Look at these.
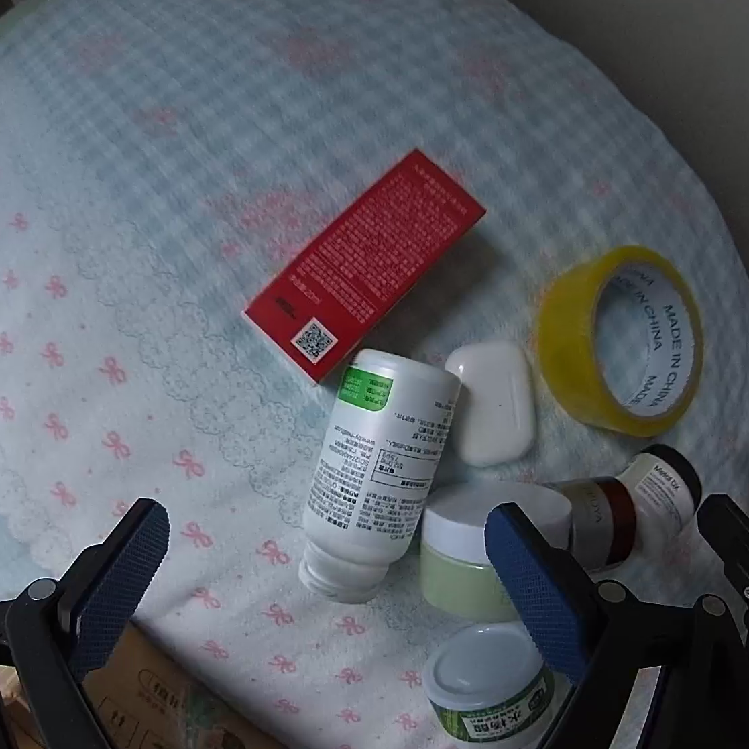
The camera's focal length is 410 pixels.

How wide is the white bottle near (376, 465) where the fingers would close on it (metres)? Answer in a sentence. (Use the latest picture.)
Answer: Width-wise, the white bottle near (376, 465) comes in at 0.048 metres.
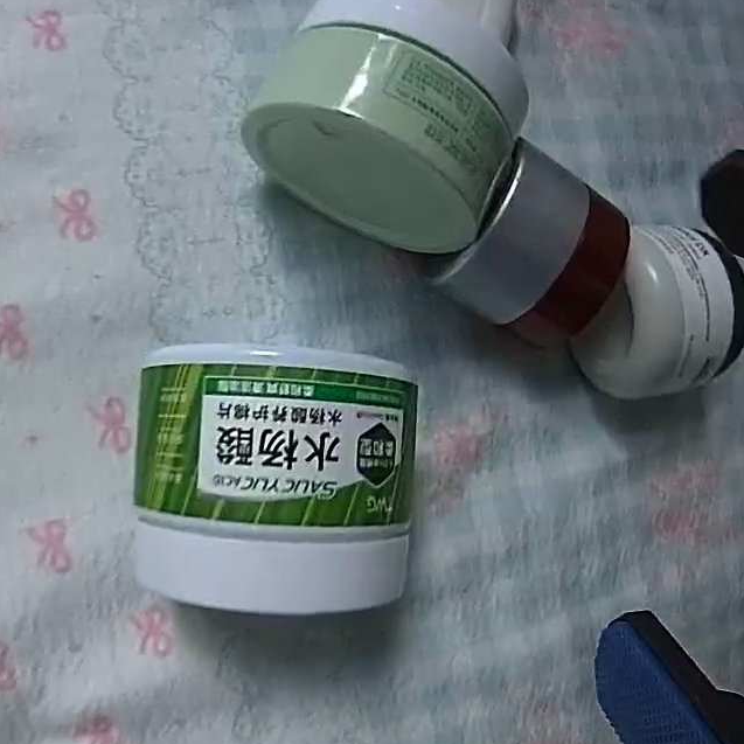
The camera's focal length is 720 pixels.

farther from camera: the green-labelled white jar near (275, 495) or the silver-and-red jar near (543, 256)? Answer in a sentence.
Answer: Comparing the silver-and-red jar near (543, 256) and the green-labelled white jar near (275, 495), the more distant object is the silver-and-red jar.
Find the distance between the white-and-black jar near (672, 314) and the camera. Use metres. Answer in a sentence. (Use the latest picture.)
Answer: The distance from the camera to the white-and-black jar near (672, 314) is 0.188 metres.
